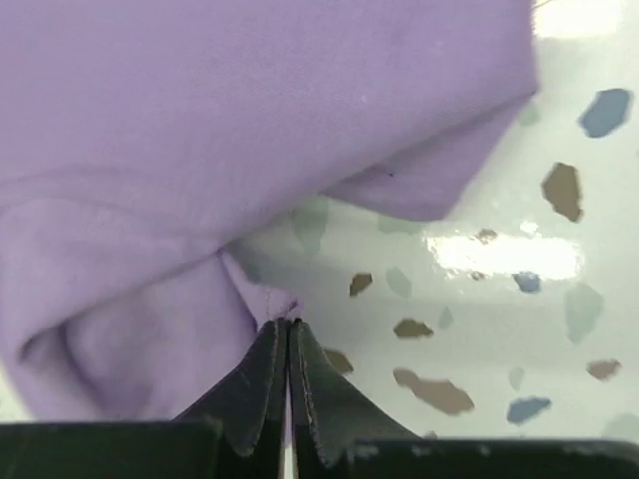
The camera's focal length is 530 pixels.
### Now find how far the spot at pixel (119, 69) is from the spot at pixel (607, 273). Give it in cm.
About 17.4cm

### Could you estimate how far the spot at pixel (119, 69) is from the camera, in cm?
About 17.4cm

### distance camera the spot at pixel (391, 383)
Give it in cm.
About 19.5cm

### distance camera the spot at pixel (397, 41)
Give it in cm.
About 15.3cm

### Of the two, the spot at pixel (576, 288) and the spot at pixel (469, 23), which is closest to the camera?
The spot at pixel (469, 23)

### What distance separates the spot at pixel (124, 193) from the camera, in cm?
About 17.1cm

